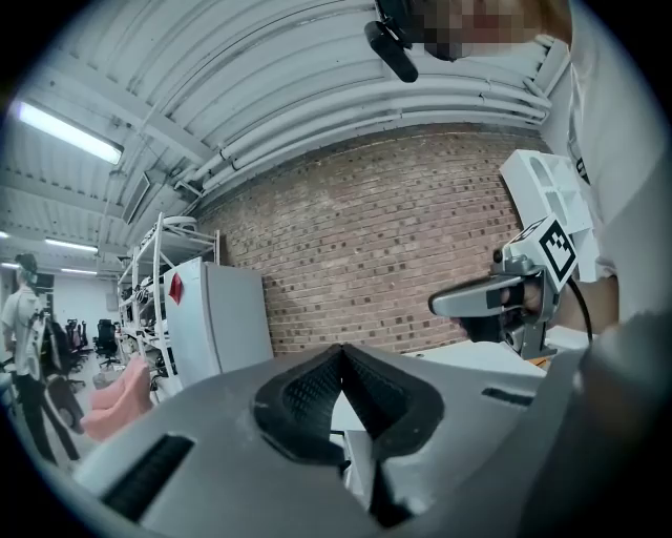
1. Depth estimate for the point at (222, 221), please. (Unit: feet)
4.9
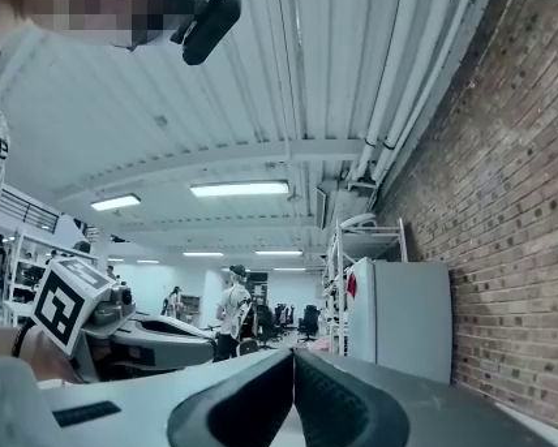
2. Depth estimate for the point at (151, 230), please. (Unit: feet)
13.7
